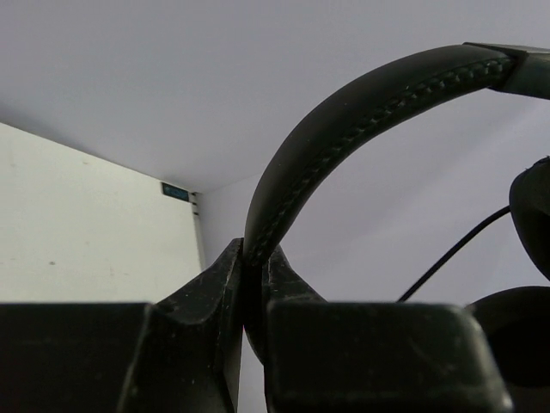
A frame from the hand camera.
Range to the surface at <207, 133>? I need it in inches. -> 26.2 inches
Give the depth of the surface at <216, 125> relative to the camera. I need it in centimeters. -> 64.2 centimeters
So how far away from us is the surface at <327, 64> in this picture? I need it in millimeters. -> 546 millimeters
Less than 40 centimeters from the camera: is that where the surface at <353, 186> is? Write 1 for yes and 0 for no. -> 0
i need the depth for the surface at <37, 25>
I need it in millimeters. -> 386 millimeters
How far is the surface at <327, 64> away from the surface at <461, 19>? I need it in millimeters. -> 215 millimeters
